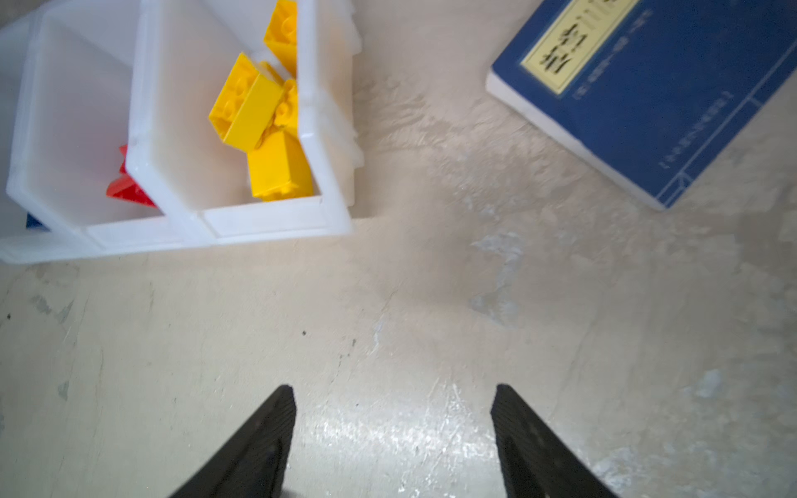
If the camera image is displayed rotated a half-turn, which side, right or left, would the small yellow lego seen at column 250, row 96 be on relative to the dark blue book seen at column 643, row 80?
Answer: Right.
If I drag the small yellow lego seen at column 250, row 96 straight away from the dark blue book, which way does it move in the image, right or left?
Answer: Left.
